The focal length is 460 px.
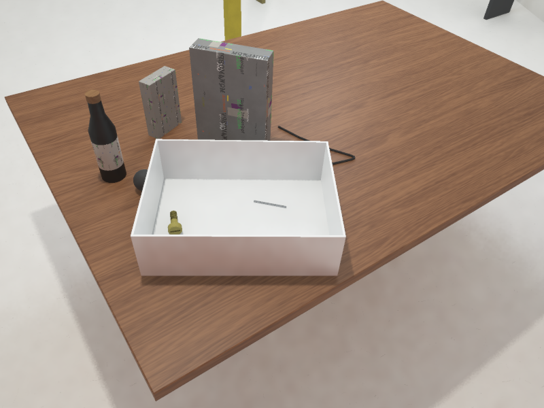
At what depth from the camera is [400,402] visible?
1.406 metres

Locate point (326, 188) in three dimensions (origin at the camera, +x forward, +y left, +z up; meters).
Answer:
(1.071, -0.126, 0.037)

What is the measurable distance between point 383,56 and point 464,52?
32.1 cm

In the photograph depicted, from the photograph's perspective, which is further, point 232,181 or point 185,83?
point 185,83

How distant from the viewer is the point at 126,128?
128.9cm

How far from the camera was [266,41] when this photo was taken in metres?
1.714

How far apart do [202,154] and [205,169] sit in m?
0.048

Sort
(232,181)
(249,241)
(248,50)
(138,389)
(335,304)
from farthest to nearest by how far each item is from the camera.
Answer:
(335,304)
(138,389)
(232,181)
(248,50)
(249,241)

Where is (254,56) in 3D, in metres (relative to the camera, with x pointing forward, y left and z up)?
(1.038, 0.039, 0.335)

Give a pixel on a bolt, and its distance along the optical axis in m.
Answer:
(174, 224), 0.986 m

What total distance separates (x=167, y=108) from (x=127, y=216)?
13.74 inches

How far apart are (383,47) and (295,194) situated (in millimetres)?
901

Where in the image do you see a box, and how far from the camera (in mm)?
(232,90), 1104 mm

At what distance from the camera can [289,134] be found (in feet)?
4.250

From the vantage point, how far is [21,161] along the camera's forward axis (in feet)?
7.087

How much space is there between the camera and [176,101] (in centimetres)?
125.9

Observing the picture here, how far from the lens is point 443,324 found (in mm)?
1607

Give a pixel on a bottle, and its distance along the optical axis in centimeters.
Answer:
[105,140], 103.7 centimeters

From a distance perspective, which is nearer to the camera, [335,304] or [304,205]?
[304,205]

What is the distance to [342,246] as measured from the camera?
0.880 meters
